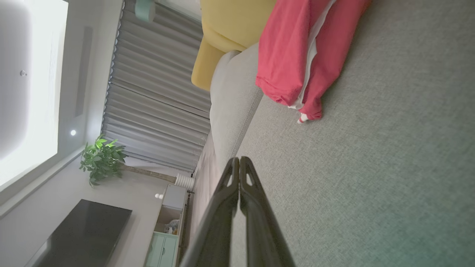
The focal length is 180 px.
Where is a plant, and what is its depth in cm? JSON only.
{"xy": [102, 159], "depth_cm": 296.8}
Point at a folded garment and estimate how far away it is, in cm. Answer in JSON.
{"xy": [297, 55], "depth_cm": 18.6}
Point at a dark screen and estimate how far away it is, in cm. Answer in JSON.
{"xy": [81, 234], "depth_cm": 212.9}
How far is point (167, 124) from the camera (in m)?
3.776
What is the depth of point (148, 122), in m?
3.710
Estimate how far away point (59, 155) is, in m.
3.025
